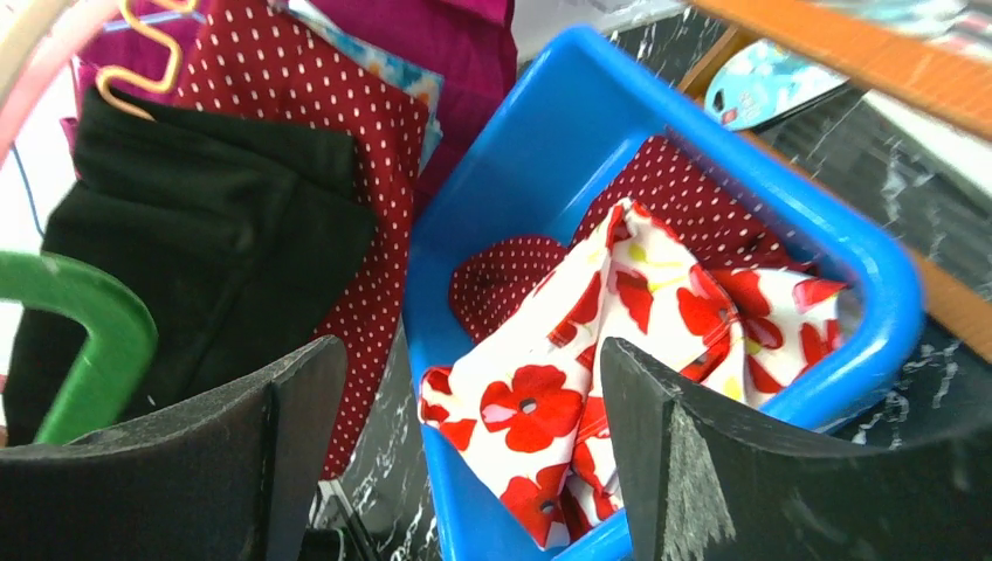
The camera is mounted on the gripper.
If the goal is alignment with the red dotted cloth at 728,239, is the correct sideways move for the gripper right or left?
Right.
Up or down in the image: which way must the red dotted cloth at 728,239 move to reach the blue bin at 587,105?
Up.
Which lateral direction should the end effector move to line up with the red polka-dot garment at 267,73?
Left.
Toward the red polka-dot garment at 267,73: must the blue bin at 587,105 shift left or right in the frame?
Left.
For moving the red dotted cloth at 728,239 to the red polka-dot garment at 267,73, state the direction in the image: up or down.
Up.
